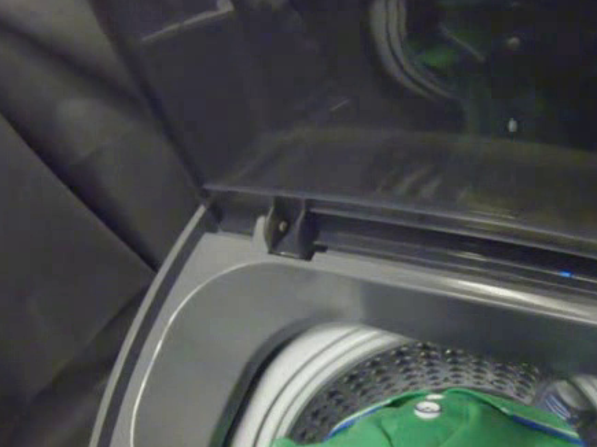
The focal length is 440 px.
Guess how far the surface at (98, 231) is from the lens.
86.5 cm
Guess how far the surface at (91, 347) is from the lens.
96.2 cm
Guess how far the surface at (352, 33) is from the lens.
15.0 cm
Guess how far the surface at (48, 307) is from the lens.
85.2 cm
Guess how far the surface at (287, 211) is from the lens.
22.0 cm
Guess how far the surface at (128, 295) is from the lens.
97.8 cm
